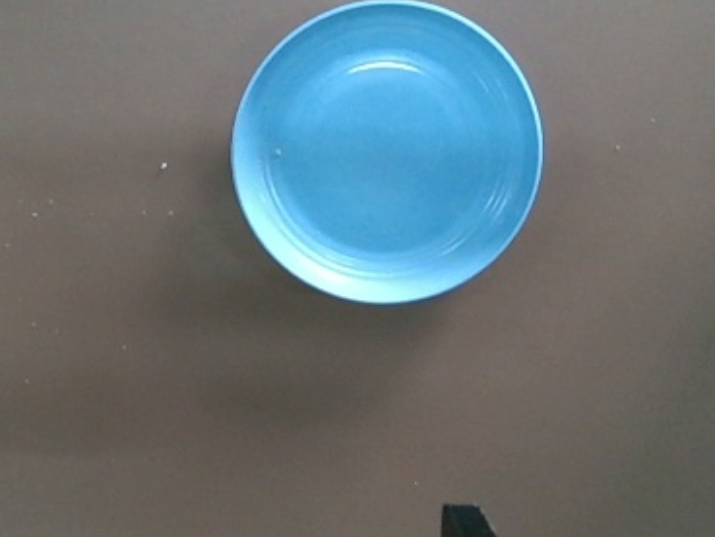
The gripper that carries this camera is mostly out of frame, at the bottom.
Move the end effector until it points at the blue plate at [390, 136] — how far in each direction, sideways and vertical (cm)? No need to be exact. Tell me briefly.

9 cm right and 10 cm up, roughly.

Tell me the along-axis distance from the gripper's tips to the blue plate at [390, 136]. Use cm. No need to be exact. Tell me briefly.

Looks like 34 cm.

